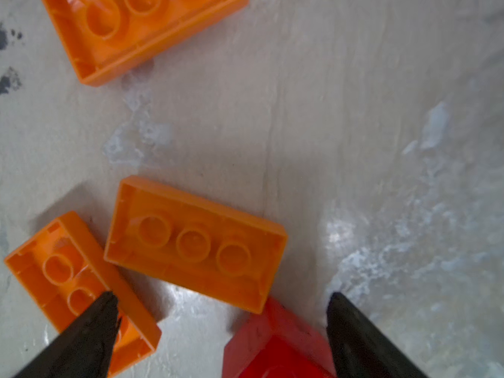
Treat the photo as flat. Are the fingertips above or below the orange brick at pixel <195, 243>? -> below
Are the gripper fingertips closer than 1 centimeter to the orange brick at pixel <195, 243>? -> nope
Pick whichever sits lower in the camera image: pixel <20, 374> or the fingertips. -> pixel <20, 374>
